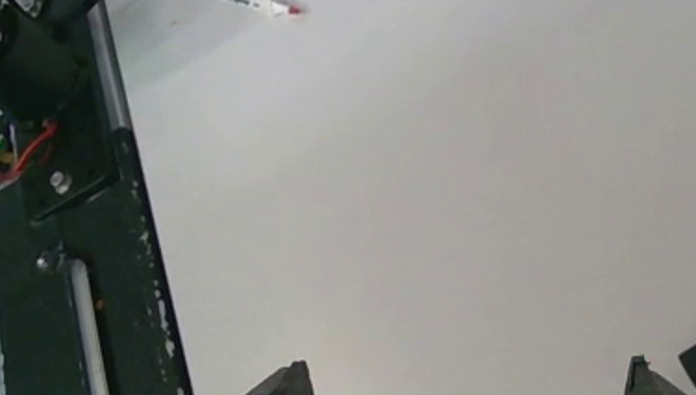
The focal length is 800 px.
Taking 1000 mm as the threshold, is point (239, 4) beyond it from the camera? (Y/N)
N
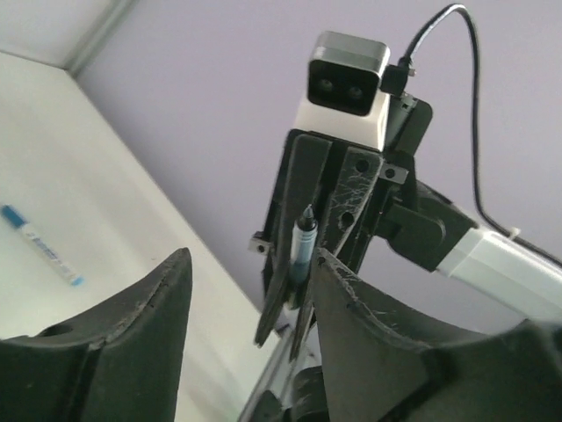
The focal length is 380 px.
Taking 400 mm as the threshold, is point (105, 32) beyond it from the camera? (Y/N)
Y
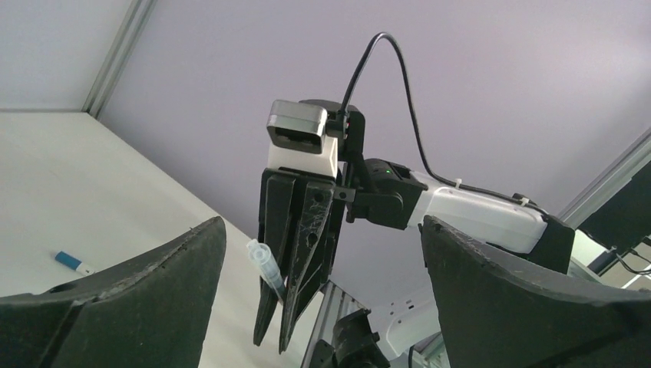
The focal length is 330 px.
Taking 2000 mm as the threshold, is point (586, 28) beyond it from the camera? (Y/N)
N
